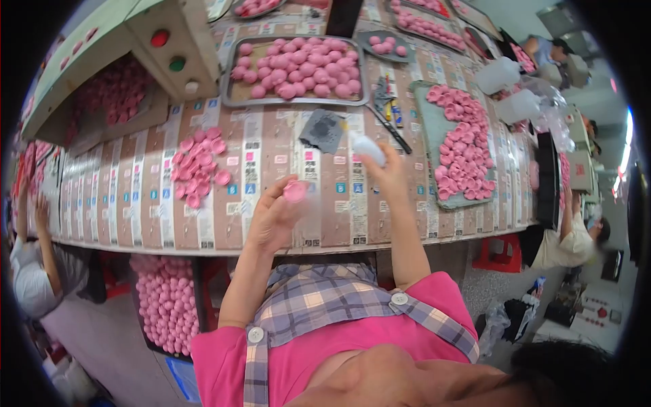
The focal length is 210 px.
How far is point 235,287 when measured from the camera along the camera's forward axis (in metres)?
0.317

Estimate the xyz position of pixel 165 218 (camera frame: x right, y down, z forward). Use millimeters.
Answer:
(-326, 10, 335)

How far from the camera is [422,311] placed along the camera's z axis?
0.770ft

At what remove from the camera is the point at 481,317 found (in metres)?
1.397

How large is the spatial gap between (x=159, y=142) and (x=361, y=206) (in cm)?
46.9

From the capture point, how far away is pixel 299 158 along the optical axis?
0.395 m

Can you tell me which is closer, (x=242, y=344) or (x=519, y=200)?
(x=242, y=344)

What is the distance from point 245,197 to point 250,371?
296 mm

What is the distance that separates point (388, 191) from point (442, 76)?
0.469 meters

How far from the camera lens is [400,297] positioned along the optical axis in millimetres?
269

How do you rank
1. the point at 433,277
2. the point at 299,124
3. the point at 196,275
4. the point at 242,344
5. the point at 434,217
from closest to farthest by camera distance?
the point at 242,344 → the point at 433,277 → the point at 299,124 → the point at 434,217 → the point at 196,275

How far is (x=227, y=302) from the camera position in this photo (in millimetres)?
325

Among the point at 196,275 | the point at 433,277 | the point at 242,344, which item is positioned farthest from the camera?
the point at 196,275

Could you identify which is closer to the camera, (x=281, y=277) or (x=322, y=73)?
(x=322, y=73)

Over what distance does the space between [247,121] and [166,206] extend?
0.242 meters

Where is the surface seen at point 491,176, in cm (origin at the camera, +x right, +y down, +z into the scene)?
(51.0, -11.4, 48.3)

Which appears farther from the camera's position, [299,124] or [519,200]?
[519,200]

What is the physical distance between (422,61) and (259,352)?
2.471 ft

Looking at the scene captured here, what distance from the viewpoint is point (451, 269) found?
4.464 feet

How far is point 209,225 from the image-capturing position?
0.360 m

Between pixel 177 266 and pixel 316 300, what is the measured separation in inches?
19.79

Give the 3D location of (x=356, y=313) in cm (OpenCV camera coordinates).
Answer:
(4.1, 12.9, 24.6)

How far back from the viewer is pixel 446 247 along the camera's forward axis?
1.341 m
